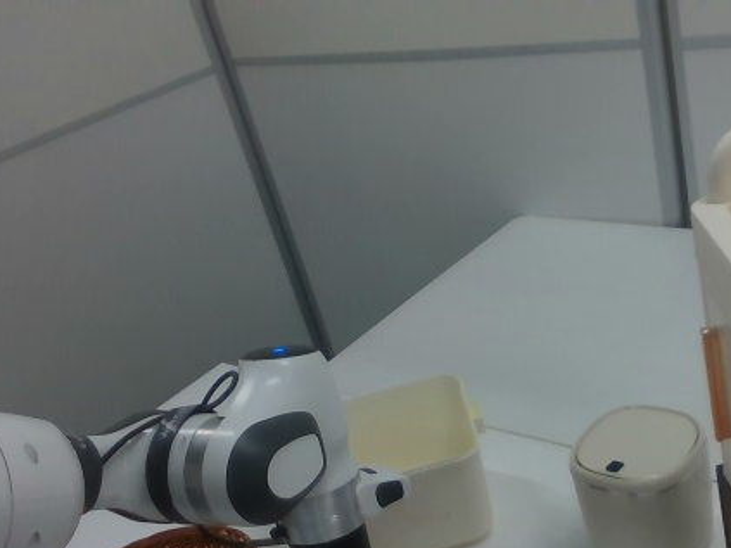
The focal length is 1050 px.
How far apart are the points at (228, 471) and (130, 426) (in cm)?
12.8
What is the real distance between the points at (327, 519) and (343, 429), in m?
0.083
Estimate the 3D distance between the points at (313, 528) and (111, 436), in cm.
19.3
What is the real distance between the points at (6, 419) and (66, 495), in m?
0.062
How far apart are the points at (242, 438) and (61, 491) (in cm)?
19.6
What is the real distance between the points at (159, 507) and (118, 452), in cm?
5.8
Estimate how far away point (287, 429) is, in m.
0.880
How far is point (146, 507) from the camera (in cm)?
89.5
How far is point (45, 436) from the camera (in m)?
0.680
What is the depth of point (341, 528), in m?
0.964
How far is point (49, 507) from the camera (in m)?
0.664
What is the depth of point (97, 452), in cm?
85.5
